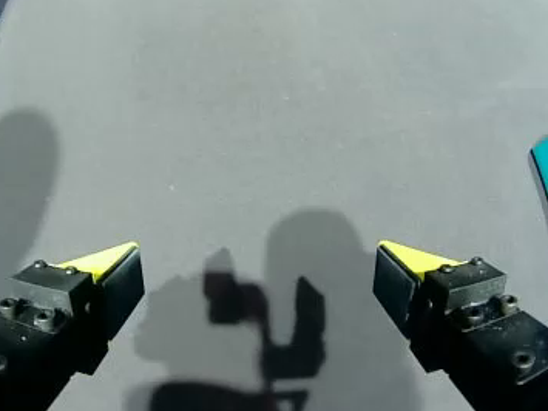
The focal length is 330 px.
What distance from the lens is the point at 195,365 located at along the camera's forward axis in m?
0.223

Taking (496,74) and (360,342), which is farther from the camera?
(496,74)

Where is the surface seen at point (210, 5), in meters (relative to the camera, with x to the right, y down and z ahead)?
(-0.067, -0.208, 0.293)

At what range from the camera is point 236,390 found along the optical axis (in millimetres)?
220

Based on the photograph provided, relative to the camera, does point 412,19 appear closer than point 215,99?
No

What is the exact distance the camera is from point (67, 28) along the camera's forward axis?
28.2cm

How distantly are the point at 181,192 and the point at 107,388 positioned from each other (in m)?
0.180

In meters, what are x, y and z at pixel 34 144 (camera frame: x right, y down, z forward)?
(-0.231, -0.046, 0.252)

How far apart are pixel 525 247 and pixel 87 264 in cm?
34.0

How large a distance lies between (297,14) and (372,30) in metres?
0.082

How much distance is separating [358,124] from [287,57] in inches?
3.60

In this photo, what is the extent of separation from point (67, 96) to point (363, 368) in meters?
0.358

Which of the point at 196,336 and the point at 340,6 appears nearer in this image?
the point at 196,336

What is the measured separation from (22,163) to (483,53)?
1.683ft

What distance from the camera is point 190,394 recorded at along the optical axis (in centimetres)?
21.7

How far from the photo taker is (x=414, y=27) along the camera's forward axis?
0.978 feet

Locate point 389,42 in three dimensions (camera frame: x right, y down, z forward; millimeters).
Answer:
(122, -161, 291)

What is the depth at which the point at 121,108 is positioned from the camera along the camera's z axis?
10.38 inches

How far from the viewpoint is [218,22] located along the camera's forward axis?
0.288m

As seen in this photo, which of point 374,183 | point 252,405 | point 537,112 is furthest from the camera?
point 537,112

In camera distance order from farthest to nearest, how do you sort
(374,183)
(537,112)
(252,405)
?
(537,112) > (374,183) > (252,405)

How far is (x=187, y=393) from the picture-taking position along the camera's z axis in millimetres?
217

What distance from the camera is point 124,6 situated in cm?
29.0
